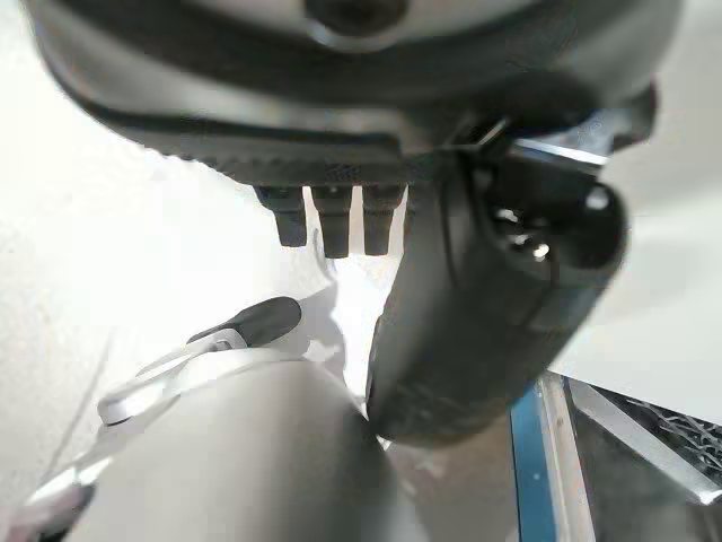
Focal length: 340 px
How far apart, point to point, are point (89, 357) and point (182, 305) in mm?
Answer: 144
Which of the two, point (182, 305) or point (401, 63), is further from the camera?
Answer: point (182, 305)
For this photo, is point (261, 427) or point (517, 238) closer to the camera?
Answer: point (517, 238)
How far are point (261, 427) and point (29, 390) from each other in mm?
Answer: 636
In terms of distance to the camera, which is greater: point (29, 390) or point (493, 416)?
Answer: point (29, 390)
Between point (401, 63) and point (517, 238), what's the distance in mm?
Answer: 29
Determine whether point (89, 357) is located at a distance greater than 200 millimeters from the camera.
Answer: yes
